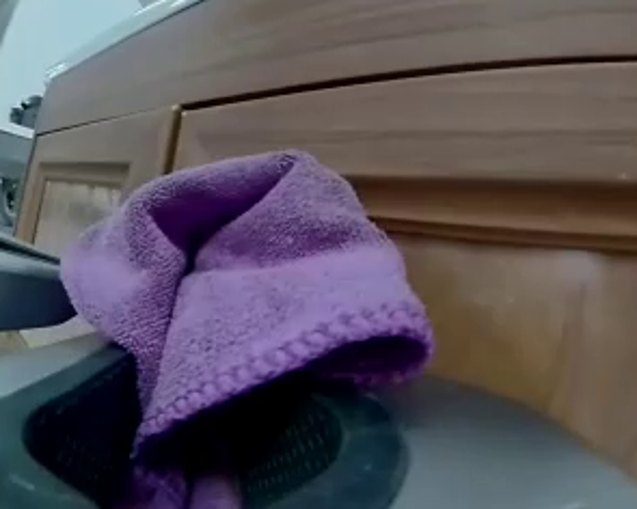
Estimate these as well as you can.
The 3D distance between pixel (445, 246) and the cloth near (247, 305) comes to six centimetres.
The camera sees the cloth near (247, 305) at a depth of eight centimetres.
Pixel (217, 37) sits fourteen centimetres from the camera.
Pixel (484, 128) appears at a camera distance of ten centimetres.
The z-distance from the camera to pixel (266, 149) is thirteen centimetres.
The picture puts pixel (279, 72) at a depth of thirteen centimetres.
